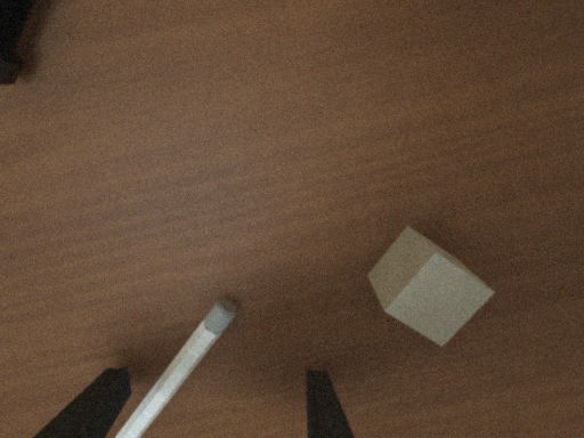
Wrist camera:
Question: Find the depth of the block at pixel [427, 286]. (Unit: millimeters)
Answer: About 111 millimeters from the camera.

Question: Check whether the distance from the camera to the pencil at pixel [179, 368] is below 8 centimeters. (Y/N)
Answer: N

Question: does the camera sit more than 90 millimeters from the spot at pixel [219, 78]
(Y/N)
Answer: Y

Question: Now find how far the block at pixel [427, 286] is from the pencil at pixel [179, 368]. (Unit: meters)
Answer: Approximately 0.107 meters.

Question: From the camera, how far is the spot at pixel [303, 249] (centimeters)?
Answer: The spot at pixel [303, 249] sits about 13.5 centimeters away.

